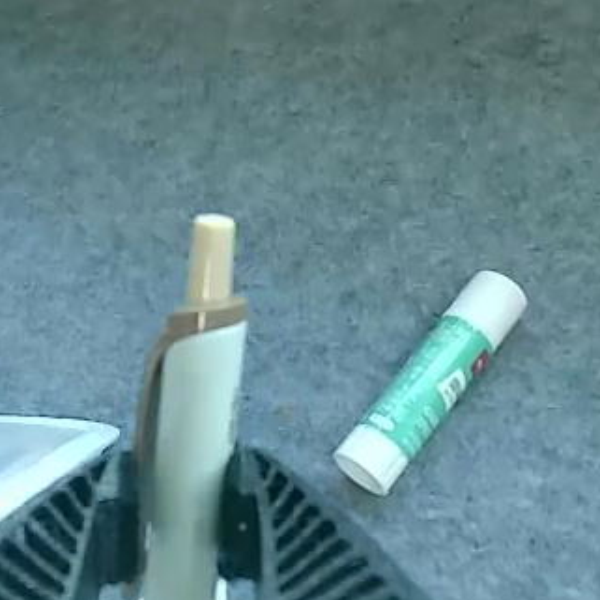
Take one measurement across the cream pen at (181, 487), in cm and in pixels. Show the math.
True size ~ 1.3 cm
Edge pixels: (137, 483), (221, 492)
Size in the image = sqrt((221 - 137)**2 + (492 - 483)**2) = 84 px
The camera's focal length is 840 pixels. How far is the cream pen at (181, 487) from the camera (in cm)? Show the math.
Depth = focal length * true size / size in the image = 840 * 1.3 / 84 = 13.0 cm
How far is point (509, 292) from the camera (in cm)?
28.0
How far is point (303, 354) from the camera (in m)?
0.305
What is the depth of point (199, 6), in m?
0.455
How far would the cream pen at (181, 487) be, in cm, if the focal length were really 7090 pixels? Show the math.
Depth = focal length * true size / size in the image = 7090 * 1.3 / 84 = 109.7 cm
